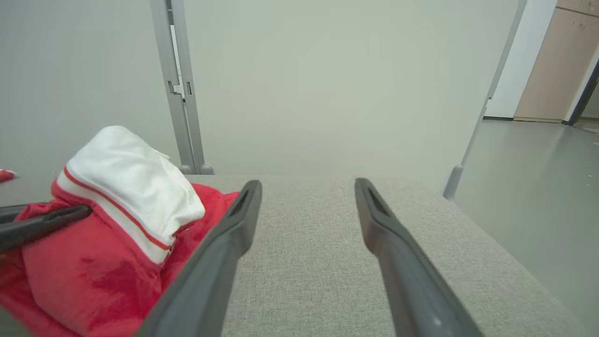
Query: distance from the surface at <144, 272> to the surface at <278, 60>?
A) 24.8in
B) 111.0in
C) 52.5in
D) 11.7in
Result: A
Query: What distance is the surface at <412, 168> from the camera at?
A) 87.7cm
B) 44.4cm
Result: A
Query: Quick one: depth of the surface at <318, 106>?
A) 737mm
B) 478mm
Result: A
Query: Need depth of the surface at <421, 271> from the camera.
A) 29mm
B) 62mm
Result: B
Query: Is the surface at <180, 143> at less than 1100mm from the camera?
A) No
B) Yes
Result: B
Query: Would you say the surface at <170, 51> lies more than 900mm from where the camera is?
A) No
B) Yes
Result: A
